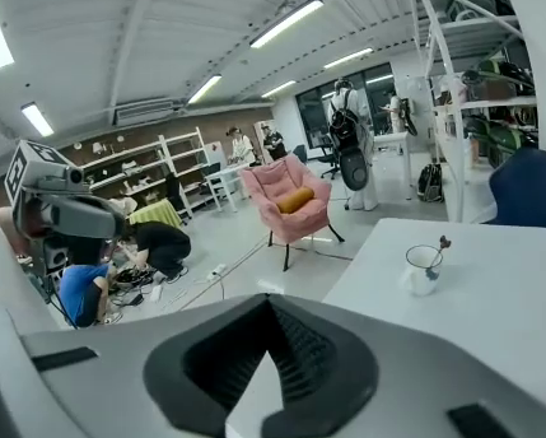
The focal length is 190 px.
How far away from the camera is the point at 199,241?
2.83m

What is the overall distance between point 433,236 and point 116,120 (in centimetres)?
518.7

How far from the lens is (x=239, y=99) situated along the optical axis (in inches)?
195.40

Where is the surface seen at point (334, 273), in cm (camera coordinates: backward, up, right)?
(-147.4, -43.3, 48.1)

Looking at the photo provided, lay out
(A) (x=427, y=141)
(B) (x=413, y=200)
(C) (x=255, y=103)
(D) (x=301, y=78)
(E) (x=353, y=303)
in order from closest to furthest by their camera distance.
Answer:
(E) (x=353, y=303) < (B) (x=413, y=200) < (A) (x=427, y=141) < (D) (x=301, y=78) < (C) (x=255, y=103)

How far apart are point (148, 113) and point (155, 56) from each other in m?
1.67

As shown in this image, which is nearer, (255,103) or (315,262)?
(315,262)

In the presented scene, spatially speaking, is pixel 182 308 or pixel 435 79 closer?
pixel 182 308

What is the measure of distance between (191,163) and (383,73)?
19.352 ft

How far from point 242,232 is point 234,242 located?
0.27m

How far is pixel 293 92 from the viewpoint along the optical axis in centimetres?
481.1

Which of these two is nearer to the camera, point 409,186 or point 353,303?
point 353,303

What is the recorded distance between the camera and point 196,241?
286.0 cm

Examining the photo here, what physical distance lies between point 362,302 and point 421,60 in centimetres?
312.2

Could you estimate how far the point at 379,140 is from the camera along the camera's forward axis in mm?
2087

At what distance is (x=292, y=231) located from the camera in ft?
5.19

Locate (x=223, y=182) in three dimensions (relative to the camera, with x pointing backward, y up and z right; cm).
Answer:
(-347.2, 66.8, -92.5)

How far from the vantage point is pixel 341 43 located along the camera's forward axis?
3.14 meters

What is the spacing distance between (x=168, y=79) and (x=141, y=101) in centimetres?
85.0

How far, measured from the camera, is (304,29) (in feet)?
8.20

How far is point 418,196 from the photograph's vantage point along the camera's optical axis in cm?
197.9

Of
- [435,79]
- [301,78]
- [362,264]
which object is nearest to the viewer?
[362,264]

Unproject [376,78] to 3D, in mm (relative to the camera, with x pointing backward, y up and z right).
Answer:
(-4267, 3958, 2961)
